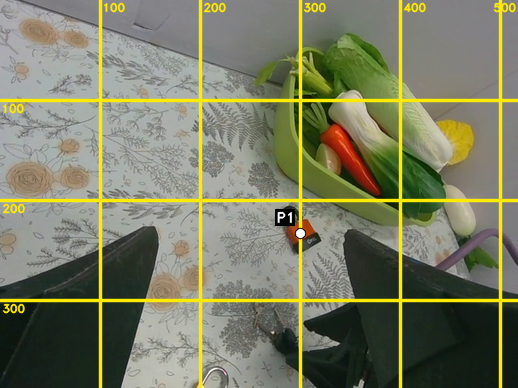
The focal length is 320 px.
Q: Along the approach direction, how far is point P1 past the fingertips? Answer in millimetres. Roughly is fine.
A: approximately 178 millimetres
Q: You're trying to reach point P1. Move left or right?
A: right
